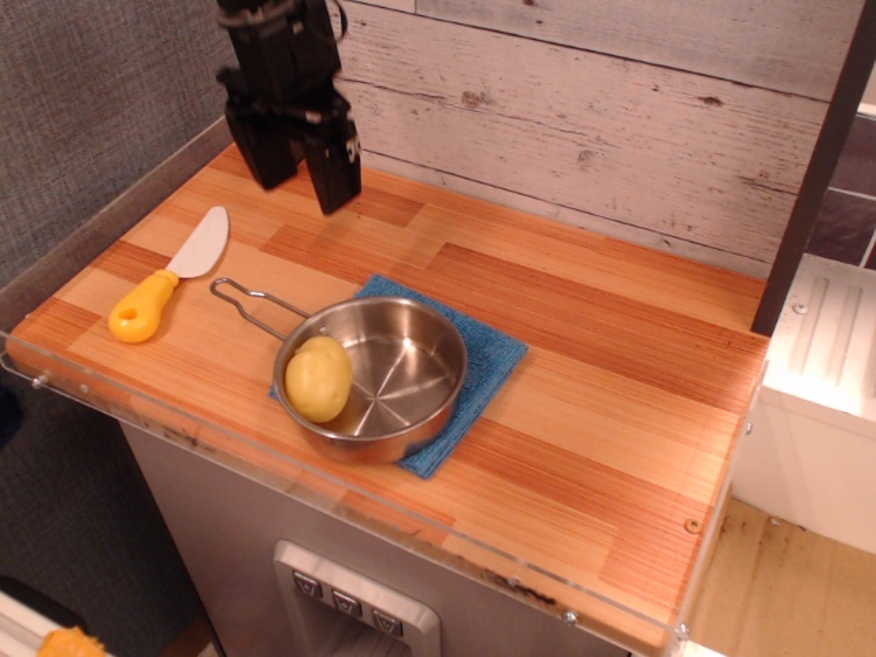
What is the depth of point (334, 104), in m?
0.424
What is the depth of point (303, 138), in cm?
45.1
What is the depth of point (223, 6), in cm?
40.5
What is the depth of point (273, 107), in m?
0.438
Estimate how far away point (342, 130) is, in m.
0.427
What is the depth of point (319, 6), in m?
0.429
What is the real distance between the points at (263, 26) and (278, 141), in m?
0.097
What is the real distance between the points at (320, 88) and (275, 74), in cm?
2.7
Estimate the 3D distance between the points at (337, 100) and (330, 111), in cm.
1.1
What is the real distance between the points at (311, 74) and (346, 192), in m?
0.066
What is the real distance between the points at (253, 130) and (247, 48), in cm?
6.2
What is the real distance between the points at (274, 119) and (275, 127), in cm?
0.4
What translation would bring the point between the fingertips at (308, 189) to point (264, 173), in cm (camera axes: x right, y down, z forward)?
-2.7, -1.1, 0.5
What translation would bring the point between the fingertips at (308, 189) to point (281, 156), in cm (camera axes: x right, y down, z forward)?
-1.8, -2.1, 1.0
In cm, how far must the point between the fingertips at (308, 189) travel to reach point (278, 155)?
3.0
